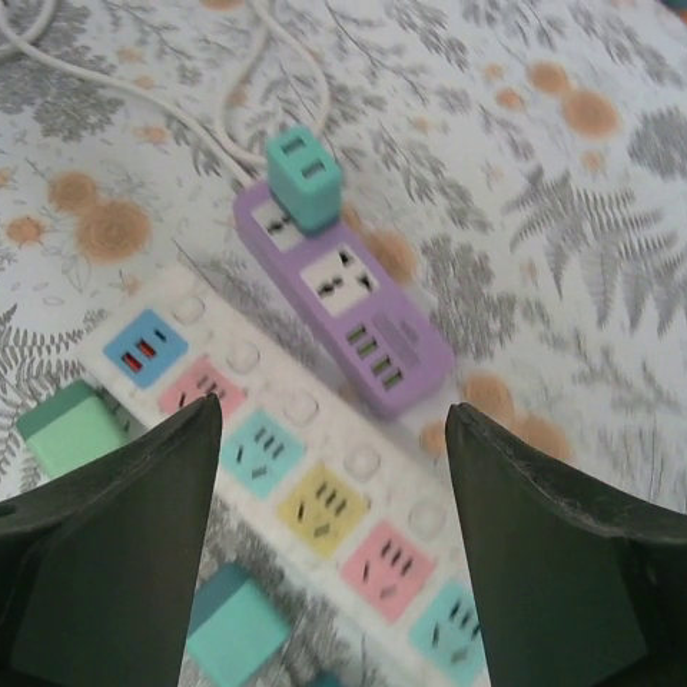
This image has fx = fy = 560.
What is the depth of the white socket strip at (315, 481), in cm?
27.5
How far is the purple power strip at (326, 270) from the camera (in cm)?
33.3
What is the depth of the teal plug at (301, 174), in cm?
30.2
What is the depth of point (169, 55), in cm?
41.0
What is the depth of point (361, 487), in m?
0.28
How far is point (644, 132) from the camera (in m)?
0.40
